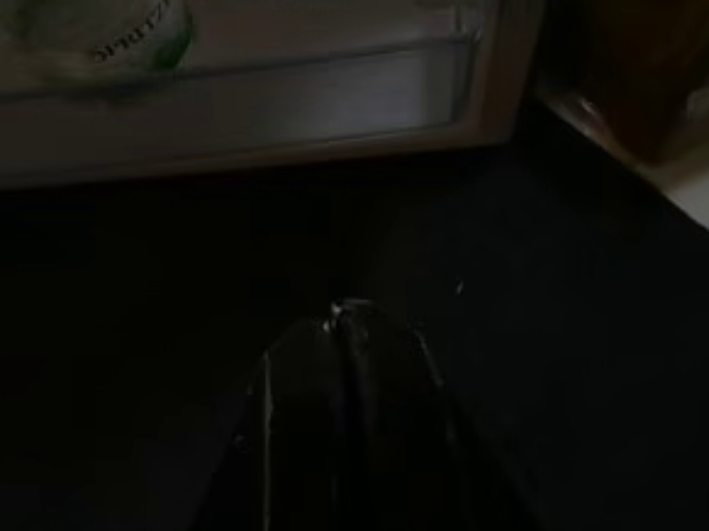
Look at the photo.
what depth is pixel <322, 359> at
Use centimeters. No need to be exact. 9 centimeters
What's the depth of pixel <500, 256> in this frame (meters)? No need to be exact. 0.71 meters
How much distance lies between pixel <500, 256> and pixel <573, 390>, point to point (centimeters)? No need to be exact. 10 centimeters
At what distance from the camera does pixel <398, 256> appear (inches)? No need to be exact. 28 inches
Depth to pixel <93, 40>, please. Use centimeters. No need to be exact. 31 centimeters
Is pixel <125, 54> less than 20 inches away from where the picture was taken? yes
